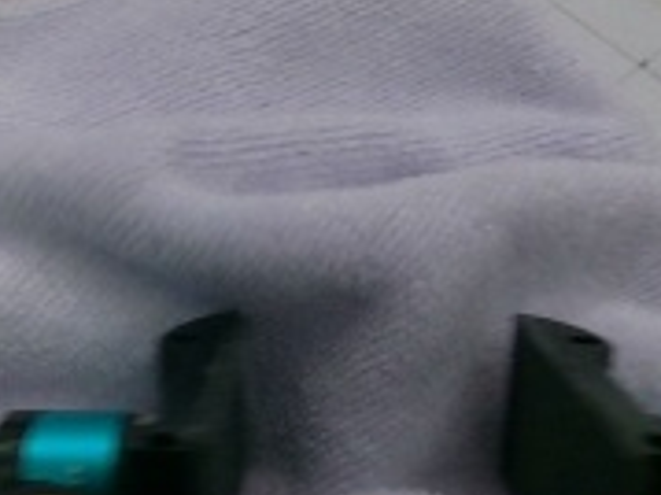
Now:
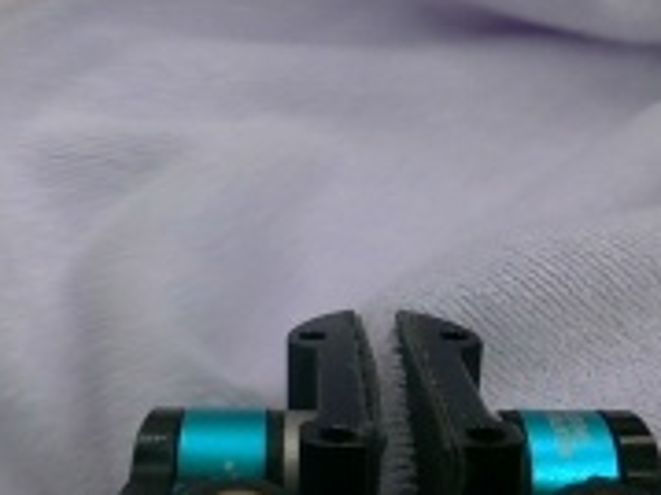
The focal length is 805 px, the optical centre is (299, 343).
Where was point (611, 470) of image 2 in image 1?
on the gripper
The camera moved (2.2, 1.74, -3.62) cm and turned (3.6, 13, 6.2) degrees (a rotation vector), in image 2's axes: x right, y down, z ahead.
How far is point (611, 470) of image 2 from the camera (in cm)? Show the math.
In image 1: it moves with the camera, so can't triangulate
Depth by eye ~ 8.2 cm
